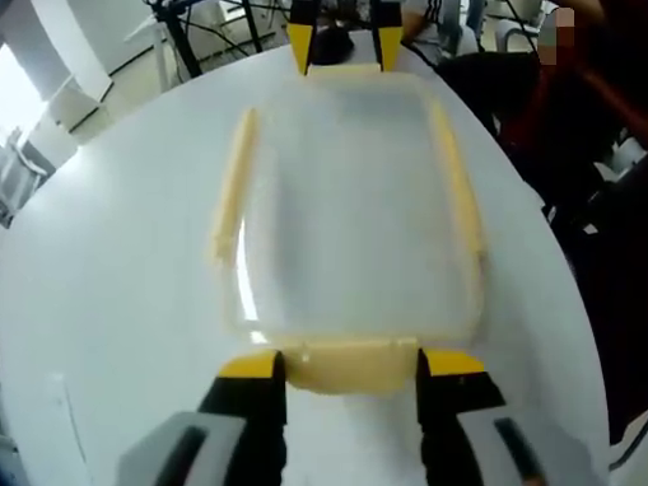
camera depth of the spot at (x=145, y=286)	8 in
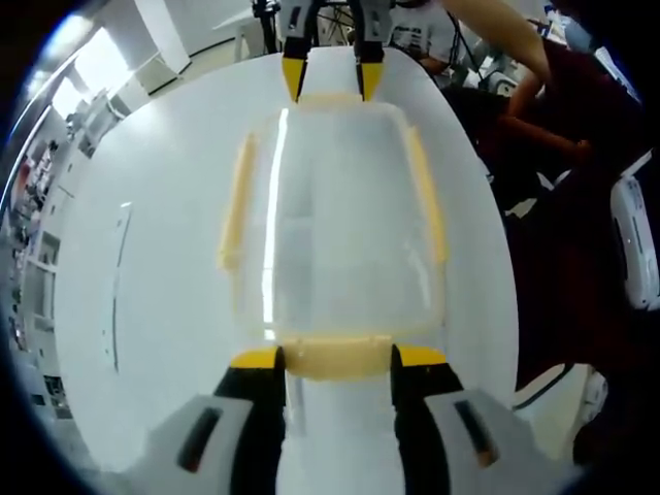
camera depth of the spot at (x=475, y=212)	9 in
